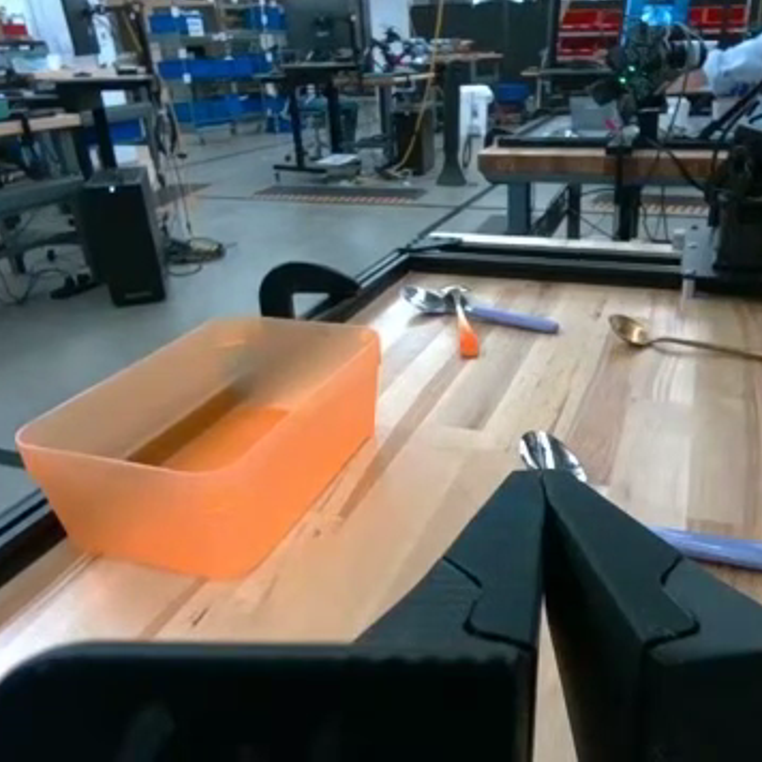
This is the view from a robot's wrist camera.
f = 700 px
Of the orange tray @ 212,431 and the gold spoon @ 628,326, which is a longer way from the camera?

gold spoon

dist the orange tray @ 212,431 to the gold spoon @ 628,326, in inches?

13.6

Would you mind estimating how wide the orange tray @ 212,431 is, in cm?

19.1

